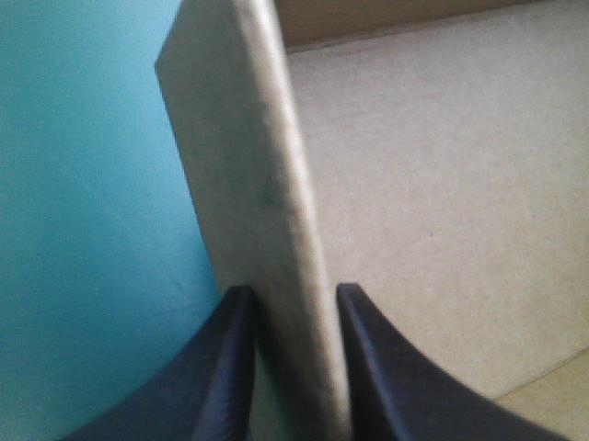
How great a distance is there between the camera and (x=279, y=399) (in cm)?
11.7

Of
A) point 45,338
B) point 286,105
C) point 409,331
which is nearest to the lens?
point 286,105

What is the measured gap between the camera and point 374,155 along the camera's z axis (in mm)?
178

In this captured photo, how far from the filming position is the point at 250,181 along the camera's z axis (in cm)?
9.7

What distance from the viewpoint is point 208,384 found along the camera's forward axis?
0.07m

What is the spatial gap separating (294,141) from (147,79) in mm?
246

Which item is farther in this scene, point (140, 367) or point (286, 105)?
point (140, 367)

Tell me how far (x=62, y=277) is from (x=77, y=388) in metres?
0.06

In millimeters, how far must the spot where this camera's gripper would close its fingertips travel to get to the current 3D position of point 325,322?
34

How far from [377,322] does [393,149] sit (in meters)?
0.10

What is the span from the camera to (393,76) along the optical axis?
180 millimetres

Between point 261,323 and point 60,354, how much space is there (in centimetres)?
18.2

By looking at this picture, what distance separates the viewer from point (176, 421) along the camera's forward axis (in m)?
0.06

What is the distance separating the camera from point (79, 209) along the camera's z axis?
0.881 feet

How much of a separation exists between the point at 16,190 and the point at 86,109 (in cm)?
6.3

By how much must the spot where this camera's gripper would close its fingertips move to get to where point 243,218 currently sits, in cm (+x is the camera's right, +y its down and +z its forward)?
(-1.3, -2.7, -1.1)

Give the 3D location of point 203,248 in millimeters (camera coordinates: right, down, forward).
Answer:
(-53, 31, 275)

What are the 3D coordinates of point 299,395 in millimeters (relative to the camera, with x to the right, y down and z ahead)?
(2, 44, 102)

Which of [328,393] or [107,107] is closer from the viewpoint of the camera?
[328,393]

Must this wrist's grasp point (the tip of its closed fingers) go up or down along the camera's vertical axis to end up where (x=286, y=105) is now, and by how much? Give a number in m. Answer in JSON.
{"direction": "up", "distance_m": 0.049}

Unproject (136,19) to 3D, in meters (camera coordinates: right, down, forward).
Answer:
(-0.105, -0.122, 0.313)

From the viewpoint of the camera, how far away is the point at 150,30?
312 millimetres

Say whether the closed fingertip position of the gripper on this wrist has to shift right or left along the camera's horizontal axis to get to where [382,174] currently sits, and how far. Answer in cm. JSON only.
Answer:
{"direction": "right", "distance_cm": 3.5}

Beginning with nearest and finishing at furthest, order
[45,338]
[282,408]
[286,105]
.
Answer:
[286,105] < [282,408] < [45,338]

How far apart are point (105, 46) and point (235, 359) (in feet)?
0.91

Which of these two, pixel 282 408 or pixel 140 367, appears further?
pixel 140 367

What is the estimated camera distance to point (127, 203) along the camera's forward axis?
0.900 feet
